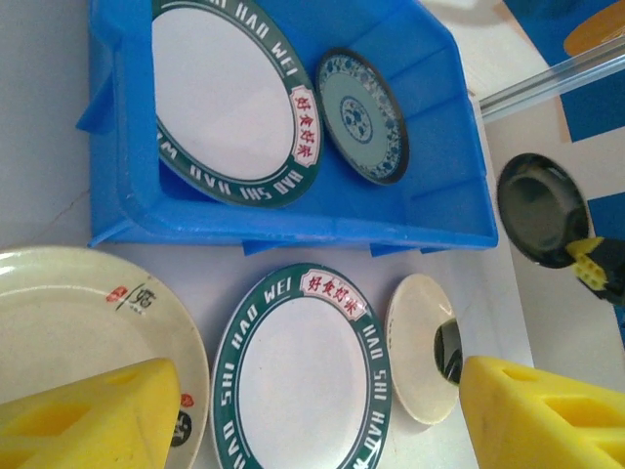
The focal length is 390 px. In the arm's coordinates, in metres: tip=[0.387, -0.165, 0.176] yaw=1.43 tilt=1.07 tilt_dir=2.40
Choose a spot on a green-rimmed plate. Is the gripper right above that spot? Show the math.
Green-rimmed plate: pixel (229, 98)
Spot straight below the gripper: (101, 378)
Gap right in the picture ≈ 0.048 m
Gap up in the picture ≈ 0.194 m
Picture right, in the arm's axes = (cos(yaw), sin(yaw)) = (cos(1.43), sin(1.43)) = (0.140, 0.990)
Picture up, in the arm's axes = (-sin(yaw), cos(yaw)) = (-0.990, 0.140)
Move = gap right · picture right + gap up · picture up = 0.048 · (0.140, 0.990) + 0.194 · (-0.990, 0.140) = (-0.185, 0.075) m
Goal = tip + move = (0.387, -0.165) + (-0.185, 0.075) = (0.202, -0.090) m
Distance to move = √((-0.185)² + 0.075²) = 0.200 m
Lined up (within 0.02 m)? 0.200 ≥ 0.02, so no
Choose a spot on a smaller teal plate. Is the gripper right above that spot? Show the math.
Smaller teal plate: pixel (363, 116)
Spot straight below the gripper: (101, 378)
Gap right in the picture ≈ 0.215 m
Gap up in the picture ≈ 0.267 m
Picture right, in the arm's axes = (cos(yaw), sin(yaw)) = (cos(1.43), sin(1.43)) = (0.140, 0.990)
Picture up, in the arm's axes = (-sin(yaw), cos(yaw)) = (-0.990, 0.140)
Move = gap right · picture right + gap up · picture up = 0.215 · (0.140, 0.990) + 0.267 · (-0.990, 0.140) = (-0.234, 0.250) m
Goal = tip + move = (0.387, -0.165) + (-0.234, 0.250) = (0.153, 0.085) m
Distance to move = √((-0.234)² + 0.250²) = 0.342 m
Lined up (within 0.02 m)? 0.342 ≥ 0.02, so no
